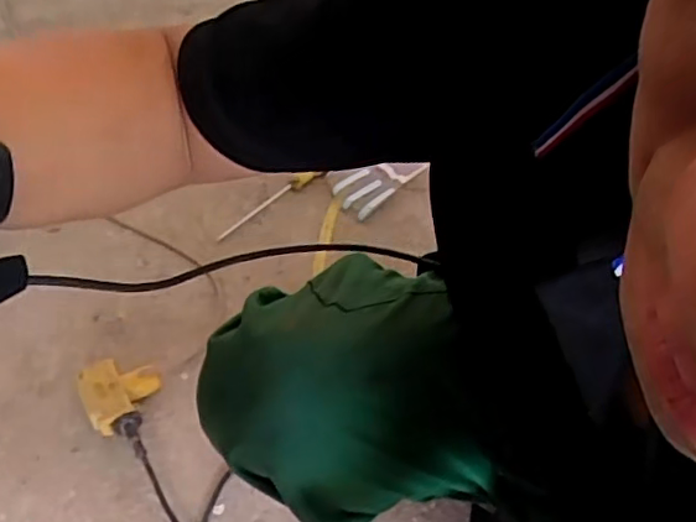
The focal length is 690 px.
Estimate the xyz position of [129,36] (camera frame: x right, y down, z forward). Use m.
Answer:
(-0.107, -0.110, 0.341)

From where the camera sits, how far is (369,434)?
422mm

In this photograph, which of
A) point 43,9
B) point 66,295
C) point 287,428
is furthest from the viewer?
point 43,9

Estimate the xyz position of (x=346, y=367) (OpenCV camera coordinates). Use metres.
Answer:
(-0.001, 0.065, 0.421)

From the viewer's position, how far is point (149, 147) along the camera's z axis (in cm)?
33.4

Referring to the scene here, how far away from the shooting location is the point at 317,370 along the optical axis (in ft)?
1.36

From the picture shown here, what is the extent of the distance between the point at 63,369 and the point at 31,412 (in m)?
0.06

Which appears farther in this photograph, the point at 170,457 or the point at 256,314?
the point at 170,457

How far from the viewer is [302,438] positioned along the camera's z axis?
1.336ft

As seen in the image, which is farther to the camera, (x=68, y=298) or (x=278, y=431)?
(x=68, y=298)

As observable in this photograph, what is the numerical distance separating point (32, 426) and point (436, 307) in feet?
1.84

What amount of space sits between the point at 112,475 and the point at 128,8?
3.133 feet

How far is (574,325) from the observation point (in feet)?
0.81

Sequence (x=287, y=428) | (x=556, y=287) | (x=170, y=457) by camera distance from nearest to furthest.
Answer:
1. (x=556, y=287)
2. (x=287, y=428)
3. (x=170, y=457)

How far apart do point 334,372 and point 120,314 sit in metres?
0.56

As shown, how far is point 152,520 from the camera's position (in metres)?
0.74

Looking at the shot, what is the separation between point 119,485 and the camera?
769 mm

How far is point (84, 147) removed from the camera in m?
0.30

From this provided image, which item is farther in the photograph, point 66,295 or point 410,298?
point 66,295

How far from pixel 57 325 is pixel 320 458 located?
582mm

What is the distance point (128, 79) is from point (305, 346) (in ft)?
0.60

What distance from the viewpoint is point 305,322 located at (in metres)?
0.44

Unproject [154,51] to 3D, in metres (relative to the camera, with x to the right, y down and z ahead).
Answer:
(-0.096, -0.104, 0.343)
